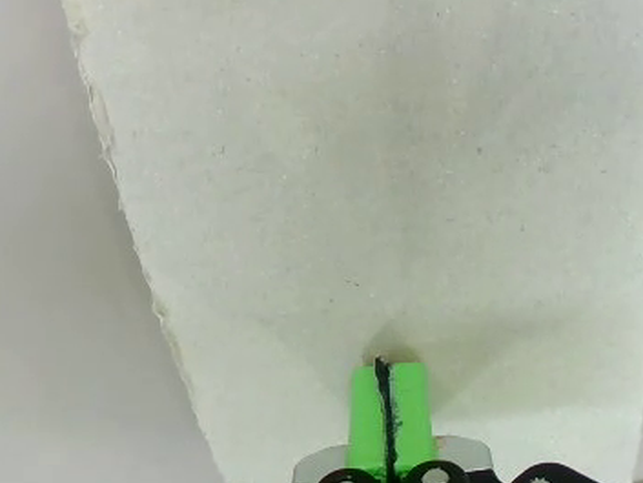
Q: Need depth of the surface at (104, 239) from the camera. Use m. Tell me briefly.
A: The surface at (104, 239) has a depth from the camera of 0.269 meters.
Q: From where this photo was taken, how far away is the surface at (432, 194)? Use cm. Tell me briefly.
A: The surface at (432, 194) appears at a camera distance of 13.3 centimeters.
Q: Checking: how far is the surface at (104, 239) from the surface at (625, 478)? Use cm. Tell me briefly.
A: The distance from the surface at (104, 239) to the surface at (625, 478) is 21.7 centimeters.
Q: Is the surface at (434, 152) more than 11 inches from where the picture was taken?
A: no
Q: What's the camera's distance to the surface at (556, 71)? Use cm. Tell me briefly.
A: The distance between the lens and the surface at (556, 71) is 11.9 centimeters.
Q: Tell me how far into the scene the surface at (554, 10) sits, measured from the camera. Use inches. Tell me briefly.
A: From where the picture was taken, the surface at (554, 10) is about 4.5 inches away.
